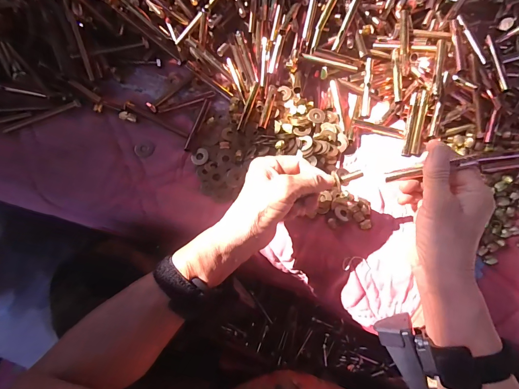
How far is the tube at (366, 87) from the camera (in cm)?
42.4
